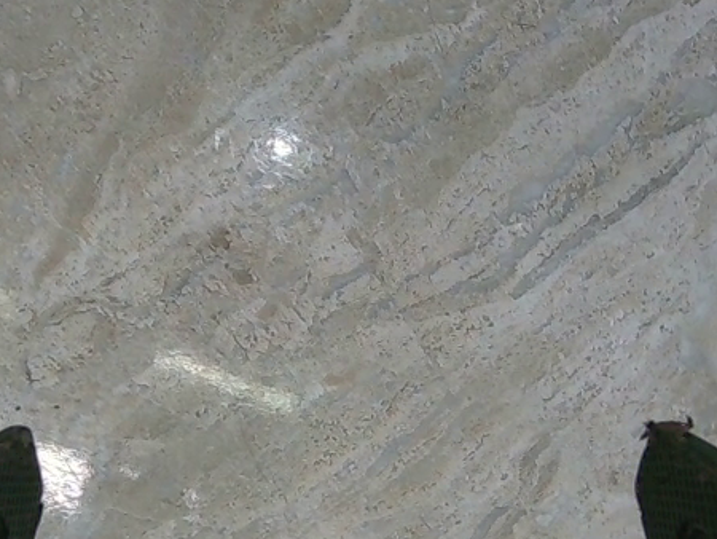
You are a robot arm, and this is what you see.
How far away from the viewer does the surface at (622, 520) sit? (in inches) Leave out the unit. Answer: 10.4
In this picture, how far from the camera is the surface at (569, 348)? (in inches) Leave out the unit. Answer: 9.3
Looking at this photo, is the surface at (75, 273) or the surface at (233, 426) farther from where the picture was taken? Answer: surface at (233, 426)
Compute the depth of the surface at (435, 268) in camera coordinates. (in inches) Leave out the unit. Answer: 8.2
